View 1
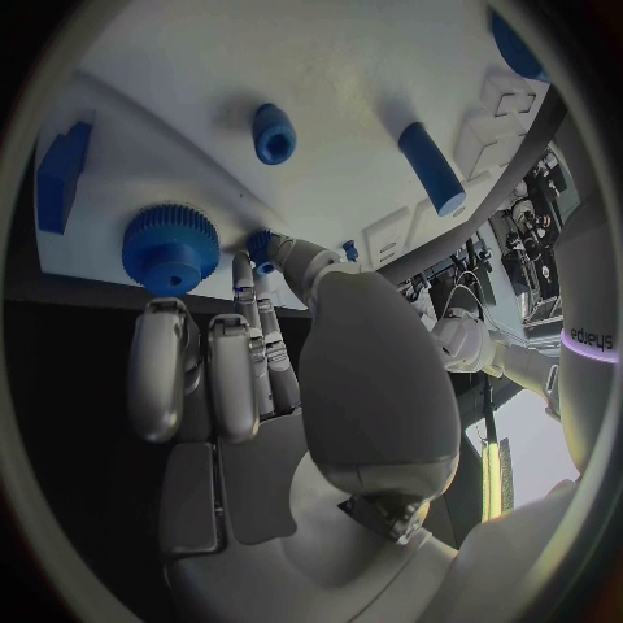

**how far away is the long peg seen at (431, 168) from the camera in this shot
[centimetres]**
about 5.8 centimetres

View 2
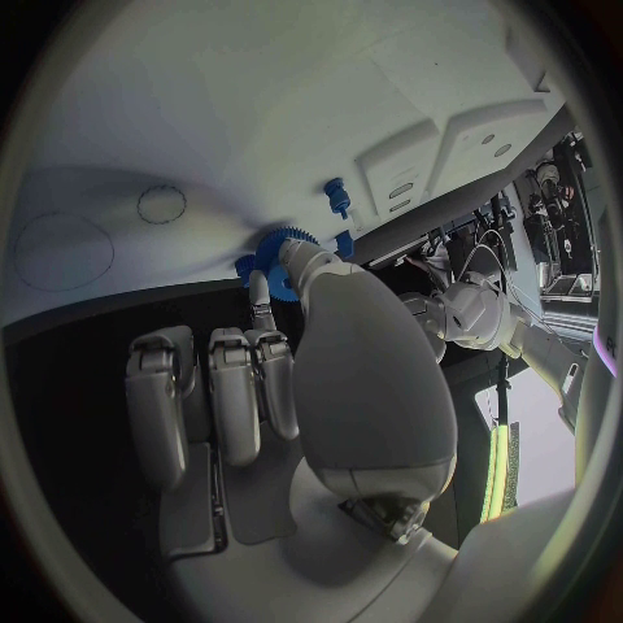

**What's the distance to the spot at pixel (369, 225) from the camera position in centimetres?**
about 21.6 centimetres

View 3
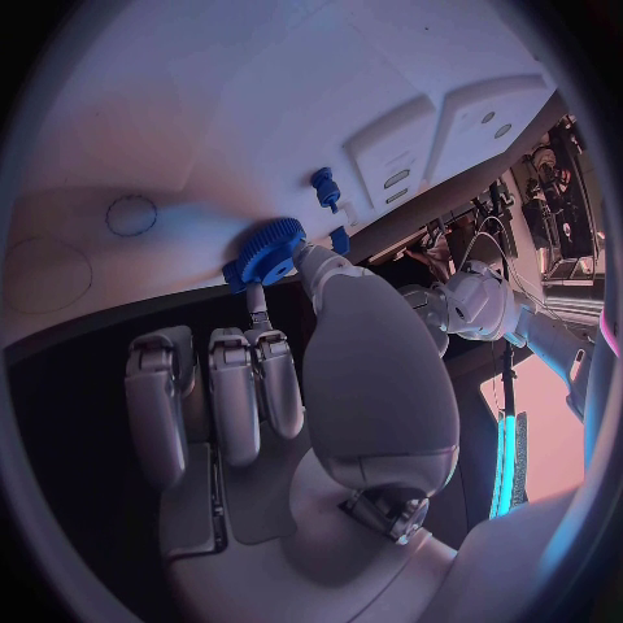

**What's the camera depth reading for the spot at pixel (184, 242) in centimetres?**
about 8.6 centimetres

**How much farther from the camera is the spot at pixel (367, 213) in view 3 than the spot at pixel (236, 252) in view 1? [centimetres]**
6.2 centimetres

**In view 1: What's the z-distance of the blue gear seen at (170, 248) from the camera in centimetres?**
about 7.4 centimetres

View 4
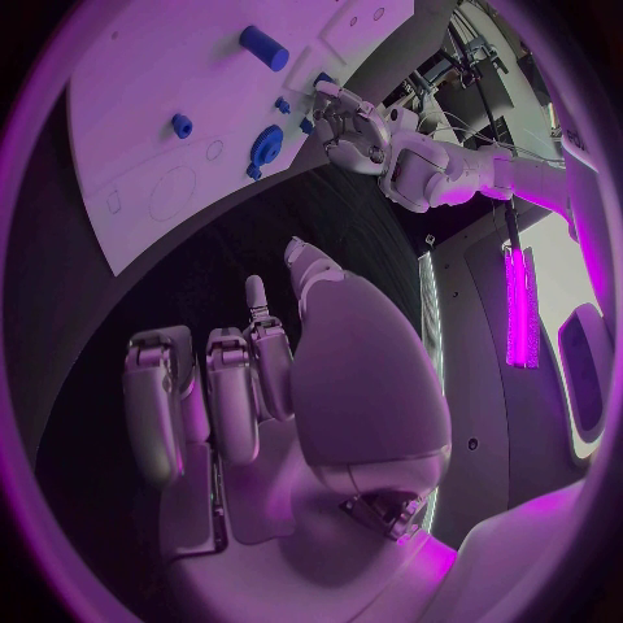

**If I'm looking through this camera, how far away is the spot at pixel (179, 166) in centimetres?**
about 12.8 centimetres

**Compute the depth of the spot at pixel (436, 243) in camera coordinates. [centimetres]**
about 223.0 centimetres

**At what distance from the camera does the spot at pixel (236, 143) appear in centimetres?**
about 17.6 centimetres

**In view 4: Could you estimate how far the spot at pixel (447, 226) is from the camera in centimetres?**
about 208.1 centimetres

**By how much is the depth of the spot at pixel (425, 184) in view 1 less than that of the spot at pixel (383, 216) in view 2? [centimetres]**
11.2 centimetres

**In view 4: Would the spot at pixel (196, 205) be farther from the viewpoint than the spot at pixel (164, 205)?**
yes

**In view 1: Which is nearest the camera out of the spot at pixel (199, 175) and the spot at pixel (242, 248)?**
the spot at pixel (199, 175)

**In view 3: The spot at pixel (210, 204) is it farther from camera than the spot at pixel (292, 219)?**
no

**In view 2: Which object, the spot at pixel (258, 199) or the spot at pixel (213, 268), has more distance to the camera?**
the spot at pixel (213, 268)

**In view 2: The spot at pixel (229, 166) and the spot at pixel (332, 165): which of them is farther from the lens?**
the spot at pixel (332, 165)

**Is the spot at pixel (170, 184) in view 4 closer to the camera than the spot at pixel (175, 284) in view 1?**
no

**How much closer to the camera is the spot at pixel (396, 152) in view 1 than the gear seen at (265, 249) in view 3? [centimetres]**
5.0 centimetres

